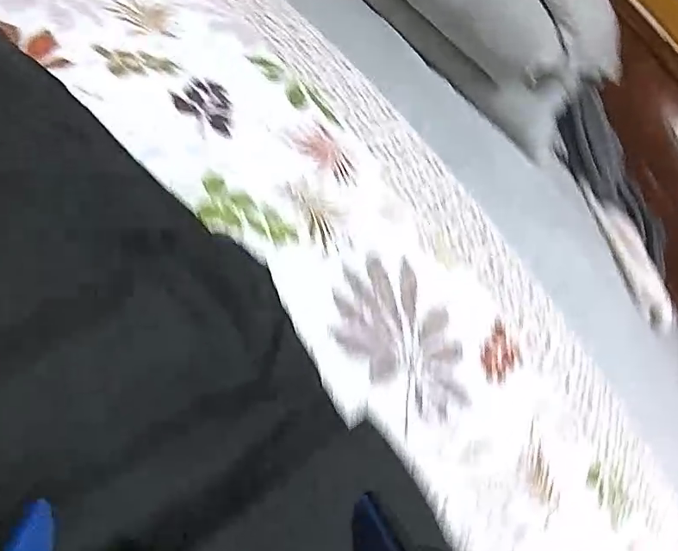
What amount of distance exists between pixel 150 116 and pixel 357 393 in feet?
0.869

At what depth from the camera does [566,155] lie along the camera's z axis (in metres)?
1.342

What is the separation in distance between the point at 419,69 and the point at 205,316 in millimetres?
898

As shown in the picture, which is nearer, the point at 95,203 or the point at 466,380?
the point at 95,203

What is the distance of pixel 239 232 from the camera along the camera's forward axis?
385mm

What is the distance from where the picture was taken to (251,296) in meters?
0.303

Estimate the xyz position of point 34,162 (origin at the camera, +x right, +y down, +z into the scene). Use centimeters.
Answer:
(-15.7, -6.6, 24.4)

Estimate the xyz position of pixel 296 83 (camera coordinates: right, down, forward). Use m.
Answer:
(-0.040, -0.232, 0.611)

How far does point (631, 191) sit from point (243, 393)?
1.427 meters

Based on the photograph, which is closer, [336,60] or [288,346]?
[288,346]

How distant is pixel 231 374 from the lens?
0.863 ft

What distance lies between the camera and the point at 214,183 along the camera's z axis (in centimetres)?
39.9

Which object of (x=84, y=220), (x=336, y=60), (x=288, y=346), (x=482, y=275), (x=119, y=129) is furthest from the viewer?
(x=336, y=60)

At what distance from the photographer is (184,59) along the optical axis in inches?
19.12

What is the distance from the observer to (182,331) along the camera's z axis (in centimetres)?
25.7

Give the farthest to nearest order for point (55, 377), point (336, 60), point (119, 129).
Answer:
point (336, 60), point (119, 129), point (55, 377)

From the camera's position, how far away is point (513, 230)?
31.44 inches

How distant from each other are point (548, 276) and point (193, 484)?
0.707m

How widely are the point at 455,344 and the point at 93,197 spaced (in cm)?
35.8

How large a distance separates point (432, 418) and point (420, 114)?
57.0 cm

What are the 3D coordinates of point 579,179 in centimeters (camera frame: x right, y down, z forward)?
(66.2, -27.3, 131.7)

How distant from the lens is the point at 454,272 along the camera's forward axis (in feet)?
1.930

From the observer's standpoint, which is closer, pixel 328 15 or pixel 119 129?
pixel 119 129
